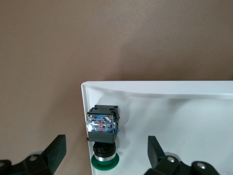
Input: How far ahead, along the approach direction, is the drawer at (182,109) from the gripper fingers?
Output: About 3.8 cm
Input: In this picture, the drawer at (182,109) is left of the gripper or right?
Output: Right
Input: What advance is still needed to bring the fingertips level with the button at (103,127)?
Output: About 3.1 cm
